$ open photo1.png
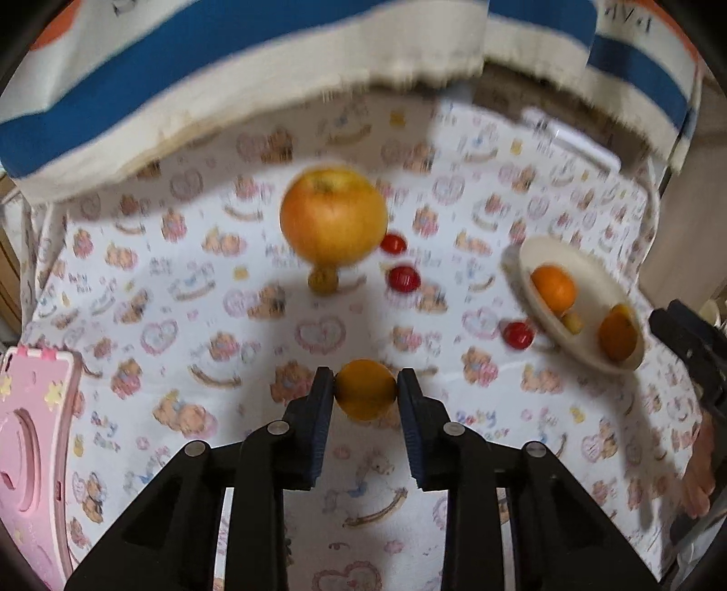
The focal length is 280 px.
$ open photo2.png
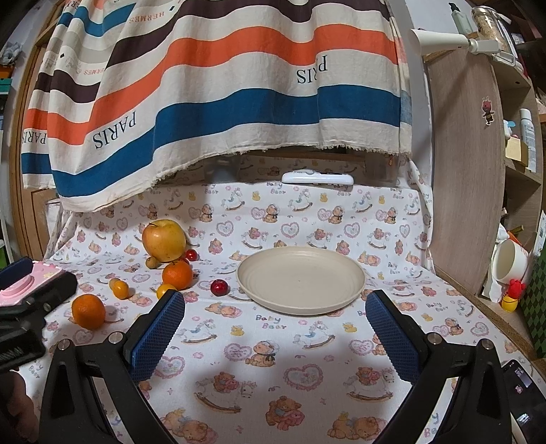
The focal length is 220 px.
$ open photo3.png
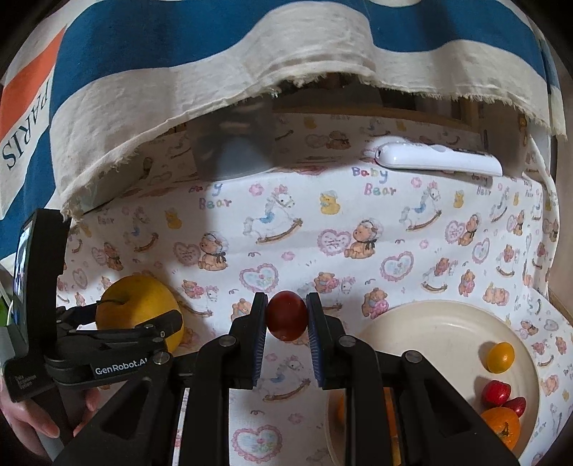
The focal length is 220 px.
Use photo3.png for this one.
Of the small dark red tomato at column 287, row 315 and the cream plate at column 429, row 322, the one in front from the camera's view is the small dark red tomato.
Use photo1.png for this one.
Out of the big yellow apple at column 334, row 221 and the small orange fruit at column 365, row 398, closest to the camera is the small orange fruit.
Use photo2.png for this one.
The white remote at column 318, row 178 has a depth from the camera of 40.8 cm.
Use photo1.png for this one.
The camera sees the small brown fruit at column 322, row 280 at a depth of 20.9 cm.
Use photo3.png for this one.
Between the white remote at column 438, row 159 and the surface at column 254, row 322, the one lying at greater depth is the white remote at column 438, row 159.
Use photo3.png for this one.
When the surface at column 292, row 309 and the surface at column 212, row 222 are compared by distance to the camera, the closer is the surface at column 292, row 309.
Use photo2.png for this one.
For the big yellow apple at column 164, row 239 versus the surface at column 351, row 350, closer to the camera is the surface at column 351, row 350.
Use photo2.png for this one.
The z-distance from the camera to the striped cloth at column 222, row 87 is 34.4 cm.
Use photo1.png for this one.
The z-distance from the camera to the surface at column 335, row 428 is 15.4 cm.
